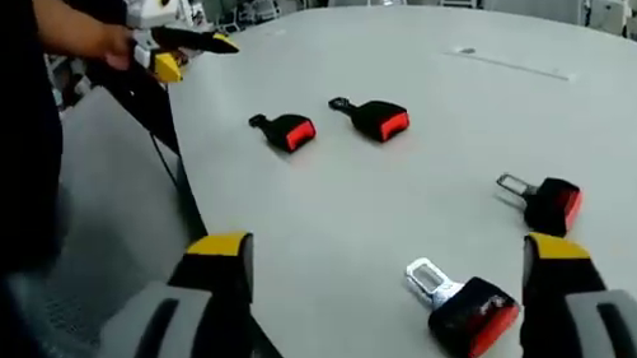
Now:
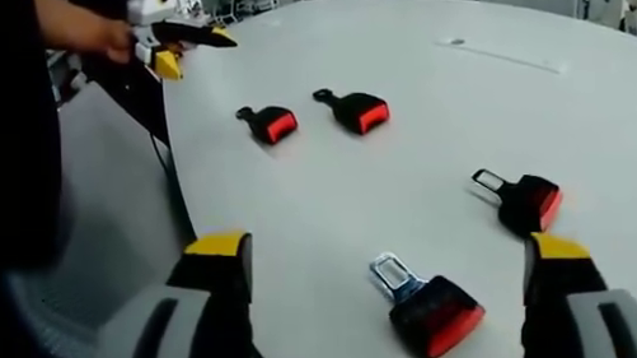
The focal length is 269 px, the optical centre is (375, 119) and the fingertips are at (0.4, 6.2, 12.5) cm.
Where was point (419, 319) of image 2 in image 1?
[459, 321]
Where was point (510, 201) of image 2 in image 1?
[534, 204]
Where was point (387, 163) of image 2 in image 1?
[410, 170]
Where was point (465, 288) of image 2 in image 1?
[502, 288]
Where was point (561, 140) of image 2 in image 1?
[576, 144]
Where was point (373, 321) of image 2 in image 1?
[408, 326]
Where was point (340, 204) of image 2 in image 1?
[365, 212]
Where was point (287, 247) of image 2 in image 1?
[311, 256]
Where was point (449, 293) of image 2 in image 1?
[487, 294]
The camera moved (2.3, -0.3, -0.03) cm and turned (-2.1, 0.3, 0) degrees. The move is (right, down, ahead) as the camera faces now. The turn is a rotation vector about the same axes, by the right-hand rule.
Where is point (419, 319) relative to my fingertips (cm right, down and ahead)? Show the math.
Match in image 1: (459, 321)
Lens distortion: too large to triangulate
Depth by eye ~ 12.3 cm
Right of the camera ~ 2.5 cm
Down from the camera ~ 11.5 cm
Offset = (right, down, depth) - fingertips = (2.5, 11.5, 12.3) - (0.4, 6.2, 12.5) = (2.1, 5.3, -0.2) cm
Would the fingertips close on that exact spot? no
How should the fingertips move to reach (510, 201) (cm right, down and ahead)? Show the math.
Match in image 1: (534, 204)
Lens distortion: too large to triangulate
Depth by eye ~ 19.5 cm
Right of the camera ~ 11.1 cm
Down from the camera ~ 6.8 cm
Offset = (right, down, depth) - fingertips = (11.1, 6.8, 19.5) - (0.4, 6.2, 12.5) = (10.7, 0.6, 7.0) cm
Would the fingertips close on that exact spot? no
